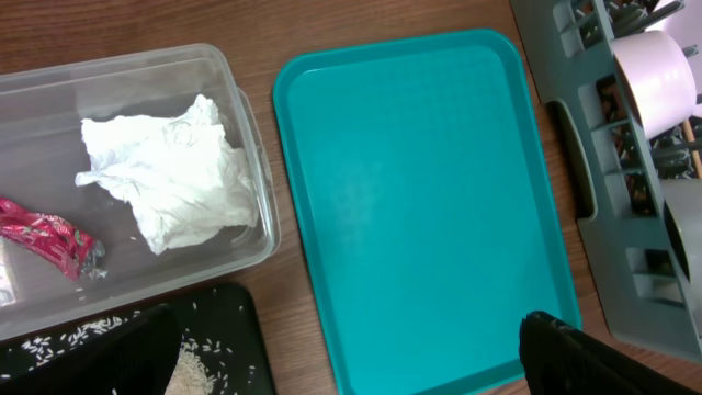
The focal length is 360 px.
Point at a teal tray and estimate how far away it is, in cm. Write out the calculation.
Pixel: (428, 215)
Edge pixels: (302, 242), (550, 187)
Size in the image = √((550 − 302)² + (242 − 187)²) = 254 px
Physical size ≈ 30.6 cm
Distance = focal length × physical size ÷ size in the image = 360 × 30.6 ÷ 254 = 43.4 cm
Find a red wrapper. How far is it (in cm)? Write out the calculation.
Pixel: (42, 232)
Edge pixels: (40, 255), (62, 219)
Size in the image = √((62 − 40)² + (255 − 219)²) = 42 px
Physical size ≈ 3.7 cm
Distance = focal length × physical size ÷ size in the image = 360 × 3.7 ÷ 42 = 31.7 cm
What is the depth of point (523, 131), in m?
0.441
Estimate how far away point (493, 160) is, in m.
0.436
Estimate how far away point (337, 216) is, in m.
0.399
